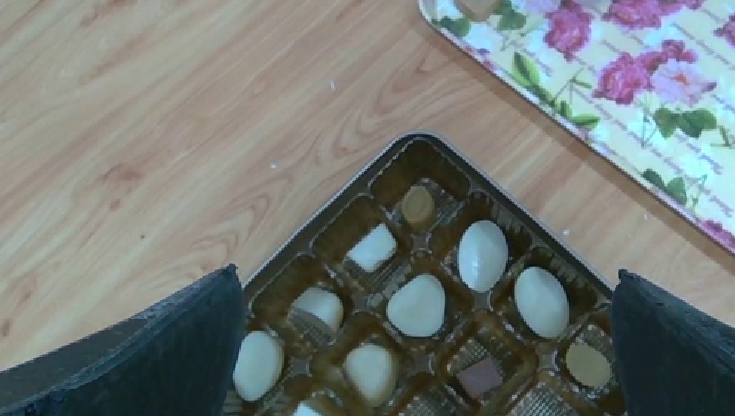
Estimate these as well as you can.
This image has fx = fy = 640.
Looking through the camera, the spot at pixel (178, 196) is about 41.4 cm away.
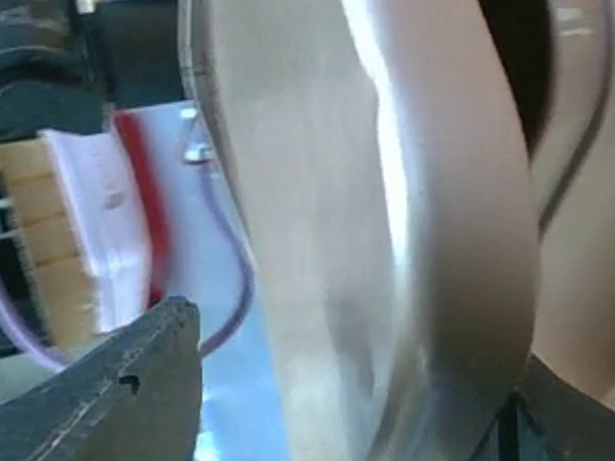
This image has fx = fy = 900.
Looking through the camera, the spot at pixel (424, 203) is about 8.8 cm away.
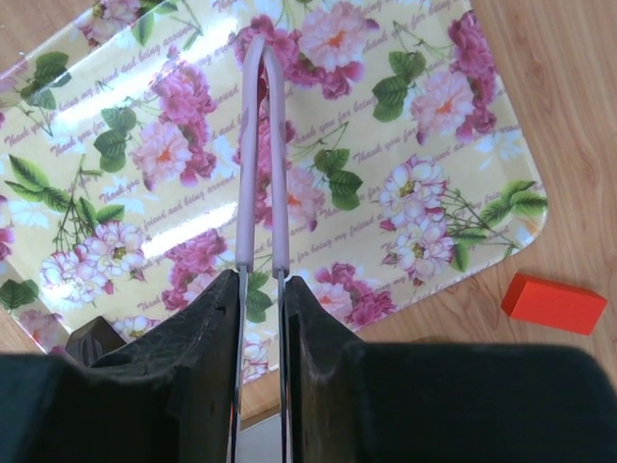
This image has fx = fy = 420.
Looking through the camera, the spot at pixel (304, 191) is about 23.2 cm away.
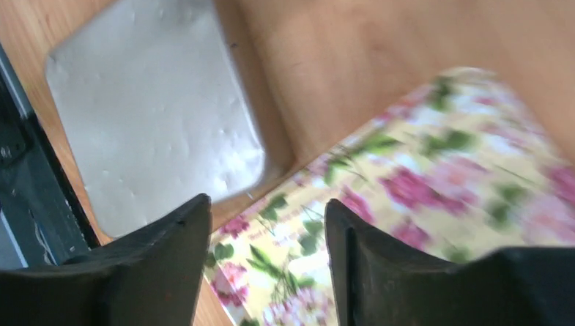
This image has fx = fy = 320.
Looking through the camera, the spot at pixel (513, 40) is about 22.7 cm away.
